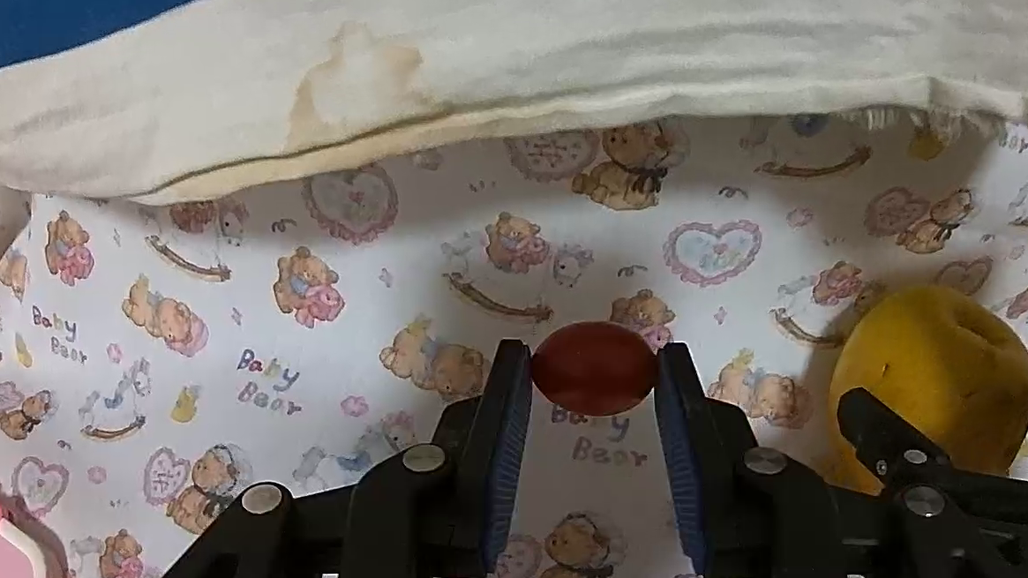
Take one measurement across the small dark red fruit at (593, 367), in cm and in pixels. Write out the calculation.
True span ~ 2.2 cm
Opposite edges: (593, 322), (593, 416)
Span in the image = 416 - 322 = 94 px
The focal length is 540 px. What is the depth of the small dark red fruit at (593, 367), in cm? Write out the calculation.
Depth = focal length * true span / span in the image = 540 * 2.2 / 94 = 12.6 cm
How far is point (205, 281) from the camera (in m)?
0.18
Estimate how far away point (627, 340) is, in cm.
12.0
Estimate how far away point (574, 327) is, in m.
0.12
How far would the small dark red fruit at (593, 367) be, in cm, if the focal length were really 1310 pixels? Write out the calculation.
Depth = focal length * true span / span in the image = 1310 * 2.2 / 94 = 30.7 cm
